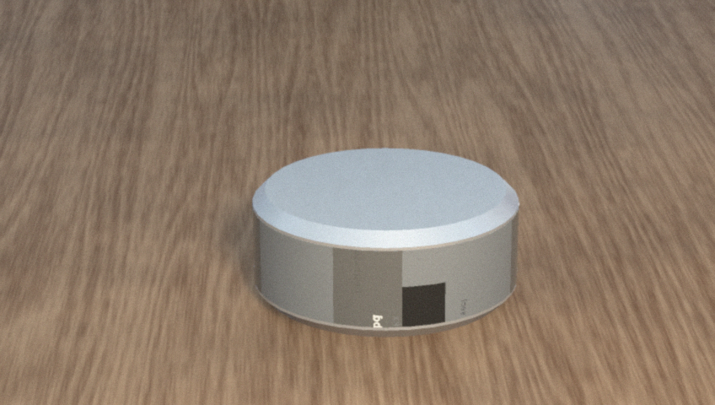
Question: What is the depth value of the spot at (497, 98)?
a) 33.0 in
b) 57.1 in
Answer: a)

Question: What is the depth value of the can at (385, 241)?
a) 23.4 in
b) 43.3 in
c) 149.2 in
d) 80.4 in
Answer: a)

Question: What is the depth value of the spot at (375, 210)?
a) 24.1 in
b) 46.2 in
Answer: a)

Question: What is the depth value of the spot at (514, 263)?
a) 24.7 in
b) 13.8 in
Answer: a)

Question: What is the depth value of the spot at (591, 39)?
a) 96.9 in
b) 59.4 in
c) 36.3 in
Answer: c)

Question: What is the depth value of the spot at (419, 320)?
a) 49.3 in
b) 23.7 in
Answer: b)

